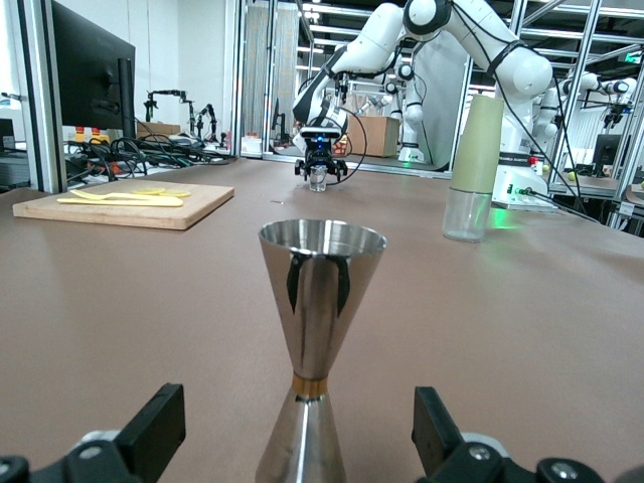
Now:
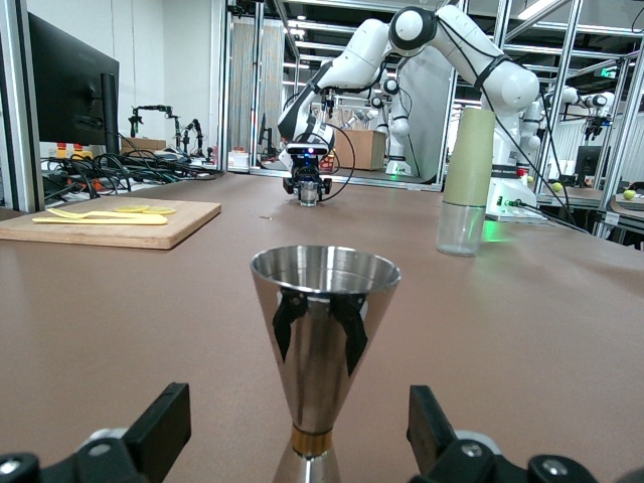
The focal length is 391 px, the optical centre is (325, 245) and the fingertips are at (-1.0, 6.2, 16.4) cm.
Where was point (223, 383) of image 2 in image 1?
[235, 348]
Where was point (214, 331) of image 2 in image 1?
[227, 304]
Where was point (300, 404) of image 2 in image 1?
[300, 354]
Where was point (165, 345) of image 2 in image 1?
[182, 315]
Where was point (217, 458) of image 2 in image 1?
[229, 409]
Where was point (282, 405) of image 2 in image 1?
[287, 367]
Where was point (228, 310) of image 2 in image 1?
[240, 286]
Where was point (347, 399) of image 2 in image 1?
[343, 356]
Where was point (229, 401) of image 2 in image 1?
[240, 364]
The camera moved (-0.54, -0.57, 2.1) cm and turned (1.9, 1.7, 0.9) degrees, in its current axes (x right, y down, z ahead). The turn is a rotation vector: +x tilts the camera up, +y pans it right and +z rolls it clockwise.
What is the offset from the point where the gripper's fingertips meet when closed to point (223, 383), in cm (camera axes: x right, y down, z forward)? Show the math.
Same point in image 1: (235, 348)
Lens distortion: small
Without the rotation = (235, 348) rotated by (-1.9, -1.7, -0.9) degrees = (224, 364)
Parallax in y = 364 - 383 = -19 px
Pixels from centre = 364 - 245 = 119 px
Depth = (focal length * move down - pixels from centre * move ahead) / parallax = (391 * (-0.57) - 119 * 2.1) / (-19) = (-222.87 - 249.9) / (-19) = -472.77 / (-19) = 24.9 cm
Right of the camera = (x - centre x) * depth / focal length = (223 - 325) * 24.9 / 391 = -6.5 cm
Down from the camera = (y - centre y) * depth / focal length = (383 - 245) * 24.9 / 391 = 8.8 cm
Offset = (right, down, depth) - fingertips = (-6.5, 8.8, 24.9) - (-1.0, 6.2, 16.4) = (-5.5, 2.6, 8.5) cm
Between the fingers? no
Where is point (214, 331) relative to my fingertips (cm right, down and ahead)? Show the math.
Same point in image 1: (227, 304)
Lens distortion: small, but the point shifts too little to triangulate reliably
Depth ~ 31.5 cm
Right of the camera = (x - centre x) * depth / focal length = (214 - 325) * 31.5 / 391 = -8.9 cm
Down from the camera = (y - centre y) * depth / focal length = (331 - 245) * 31.5 / 391 = 6.9 cm
Offset = (right, down, depth) - fingertips = (-8.9, 6.9, 31.5) - (-1.0, 6.2, 16.4) = (-7.9, 0.7, 15.1) cm
Between the fingers? no
